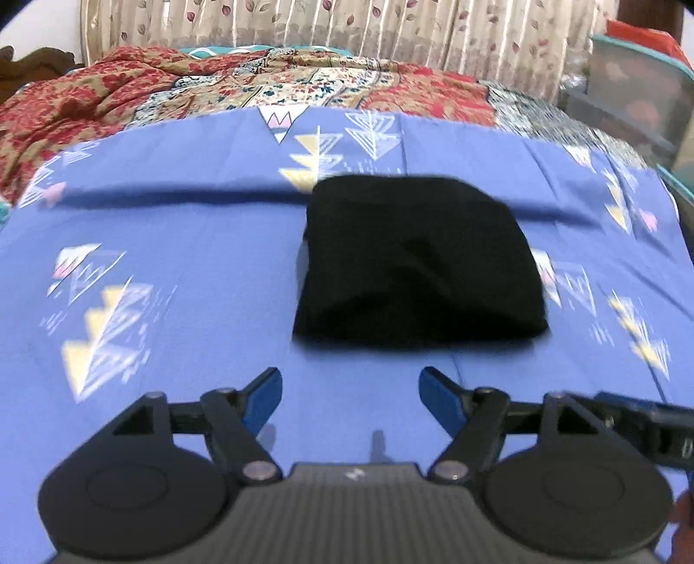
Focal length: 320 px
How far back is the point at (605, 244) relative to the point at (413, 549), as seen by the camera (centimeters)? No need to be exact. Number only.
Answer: 39
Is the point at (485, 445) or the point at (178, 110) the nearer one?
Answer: point at (485, 445)
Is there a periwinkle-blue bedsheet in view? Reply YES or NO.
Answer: YES.
